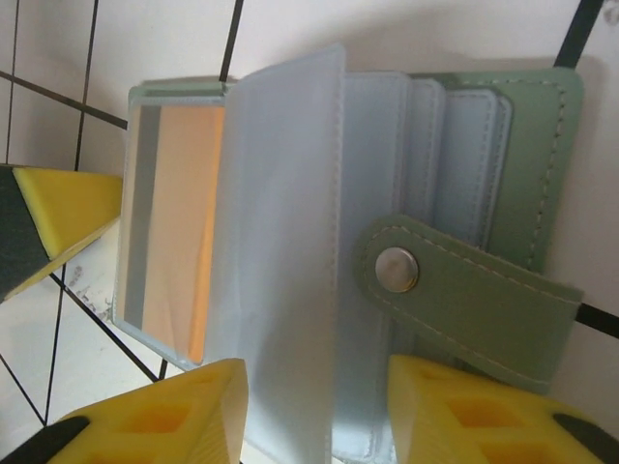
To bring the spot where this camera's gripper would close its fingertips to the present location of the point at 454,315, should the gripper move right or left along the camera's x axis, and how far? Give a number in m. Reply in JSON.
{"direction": "right", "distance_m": 0.026}

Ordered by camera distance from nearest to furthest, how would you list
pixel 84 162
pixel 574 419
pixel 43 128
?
pixel 574 419 < pixel 84 162 < pixel 43 128

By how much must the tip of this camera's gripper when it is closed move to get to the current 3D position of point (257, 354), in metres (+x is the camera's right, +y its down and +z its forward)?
(-0.015, -0.005, 0.002)

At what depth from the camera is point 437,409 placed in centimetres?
6.5

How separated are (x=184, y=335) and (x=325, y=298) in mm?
77

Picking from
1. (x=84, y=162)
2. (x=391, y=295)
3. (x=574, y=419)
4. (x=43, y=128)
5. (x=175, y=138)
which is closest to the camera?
(x=574, y=419)

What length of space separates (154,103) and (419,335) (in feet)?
0.406

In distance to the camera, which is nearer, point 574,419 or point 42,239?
point 574,419

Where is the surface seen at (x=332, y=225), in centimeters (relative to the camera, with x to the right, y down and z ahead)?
(0.5, -0.2, 8.1)

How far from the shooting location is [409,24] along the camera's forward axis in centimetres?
9.4

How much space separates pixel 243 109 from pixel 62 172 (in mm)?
96

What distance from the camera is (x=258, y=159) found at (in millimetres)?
92

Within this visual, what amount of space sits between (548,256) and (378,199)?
0.037 m

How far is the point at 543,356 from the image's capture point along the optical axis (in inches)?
2.67

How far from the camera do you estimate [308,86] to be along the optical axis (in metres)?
0.081

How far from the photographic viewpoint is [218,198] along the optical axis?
10.6 centimetres

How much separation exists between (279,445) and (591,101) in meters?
0.102

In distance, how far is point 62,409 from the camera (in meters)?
0.226

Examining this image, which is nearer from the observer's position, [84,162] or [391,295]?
[391,295]

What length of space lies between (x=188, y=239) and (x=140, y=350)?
0.073 meters

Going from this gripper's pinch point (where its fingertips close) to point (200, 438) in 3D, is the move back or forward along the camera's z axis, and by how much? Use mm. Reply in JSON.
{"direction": "back", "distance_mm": 34}

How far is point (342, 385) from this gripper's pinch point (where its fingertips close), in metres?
0.007

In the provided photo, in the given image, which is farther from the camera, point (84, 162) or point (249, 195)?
point (84, 162)

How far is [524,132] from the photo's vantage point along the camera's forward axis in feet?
0.262

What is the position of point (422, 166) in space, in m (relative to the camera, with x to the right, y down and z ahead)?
(0.024, -0.015, 0.081)

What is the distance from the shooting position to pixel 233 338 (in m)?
0.103

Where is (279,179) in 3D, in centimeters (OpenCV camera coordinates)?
(-0.7, -1.3, 8.8)
